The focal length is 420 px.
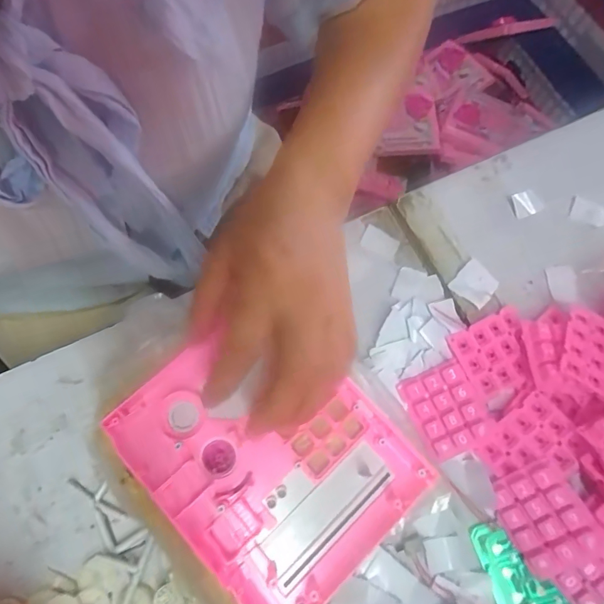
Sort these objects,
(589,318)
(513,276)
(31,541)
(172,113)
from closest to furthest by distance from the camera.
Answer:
1. (172,113)
2. (31,541)
3. (589,318)
4. (513,276)

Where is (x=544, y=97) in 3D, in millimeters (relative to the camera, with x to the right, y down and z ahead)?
(579, -490, 1039)

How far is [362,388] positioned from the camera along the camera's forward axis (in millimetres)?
273

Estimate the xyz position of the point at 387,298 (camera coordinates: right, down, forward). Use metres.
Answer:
(0.066, -0.002, 0.327)

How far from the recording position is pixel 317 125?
26.0 centimetres

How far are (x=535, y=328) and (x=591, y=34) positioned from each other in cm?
96.5

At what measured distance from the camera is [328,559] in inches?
9.64

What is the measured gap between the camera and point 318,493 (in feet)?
0.852

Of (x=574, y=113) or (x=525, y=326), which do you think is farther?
(x=574, y=113)

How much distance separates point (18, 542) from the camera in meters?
0.260

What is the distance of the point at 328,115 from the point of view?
0.264m

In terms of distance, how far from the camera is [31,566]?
0.840ft

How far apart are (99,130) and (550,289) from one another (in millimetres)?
328

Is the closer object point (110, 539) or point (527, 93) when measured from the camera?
point (110, 539)

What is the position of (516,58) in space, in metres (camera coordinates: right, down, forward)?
(0.536, -0.611, 1.086)

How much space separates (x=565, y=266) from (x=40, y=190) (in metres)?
0.363

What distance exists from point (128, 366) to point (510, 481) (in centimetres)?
26.6

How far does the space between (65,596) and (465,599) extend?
0.818ft

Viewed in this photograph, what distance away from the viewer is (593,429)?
264mm

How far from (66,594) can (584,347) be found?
0.367 m

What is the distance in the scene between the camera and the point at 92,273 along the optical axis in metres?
0.302

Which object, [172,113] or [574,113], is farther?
[574,113]

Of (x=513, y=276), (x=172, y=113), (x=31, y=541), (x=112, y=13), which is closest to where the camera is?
(x=112, y=13)
